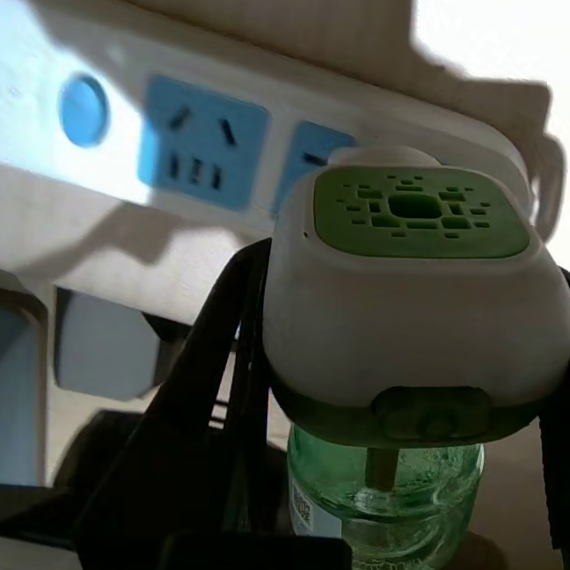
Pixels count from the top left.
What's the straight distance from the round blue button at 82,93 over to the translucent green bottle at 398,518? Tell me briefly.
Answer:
Looks like 151 millimeters.
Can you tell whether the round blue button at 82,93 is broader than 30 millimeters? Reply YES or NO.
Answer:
NO
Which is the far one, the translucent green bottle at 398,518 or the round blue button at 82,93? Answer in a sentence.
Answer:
The round blue button is further.
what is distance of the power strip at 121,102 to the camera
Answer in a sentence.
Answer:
I'd estimate 172 millimeters.
